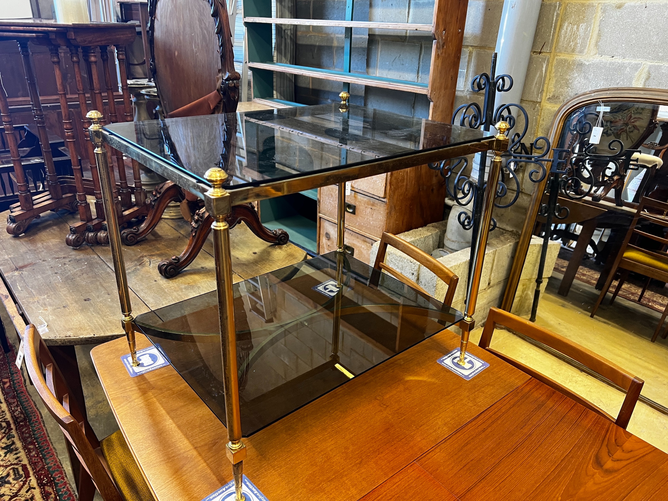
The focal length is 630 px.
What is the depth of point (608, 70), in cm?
220.9
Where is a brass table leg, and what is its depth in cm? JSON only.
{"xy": [112, 228], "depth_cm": 146.9}
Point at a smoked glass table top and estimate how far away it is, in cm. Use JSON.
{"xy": [286, 141], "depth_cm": 133.6}
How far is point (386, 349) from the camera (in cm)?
150.4
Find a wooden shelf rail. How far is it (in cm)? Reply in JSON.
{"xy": [343, 24], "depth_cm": 255.1}
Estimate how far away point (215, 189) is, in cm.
106.0
